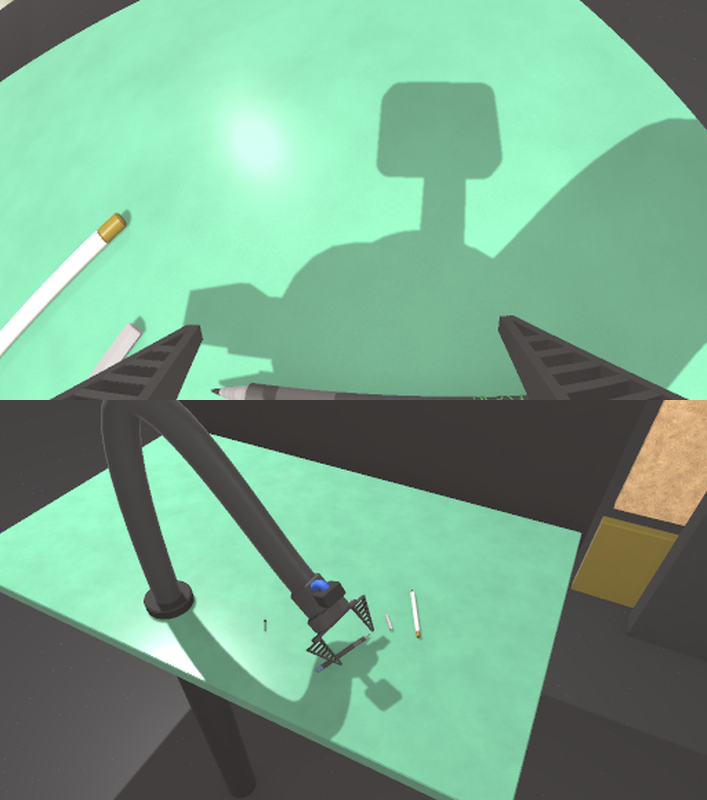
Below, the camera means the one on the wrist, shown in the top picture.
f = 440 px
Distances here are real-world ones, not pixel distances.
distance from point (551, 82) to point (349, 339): 0.133 meters.
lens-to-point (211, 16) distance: 0.255 meters.
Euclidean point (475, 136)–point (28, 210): 0.230 meters.
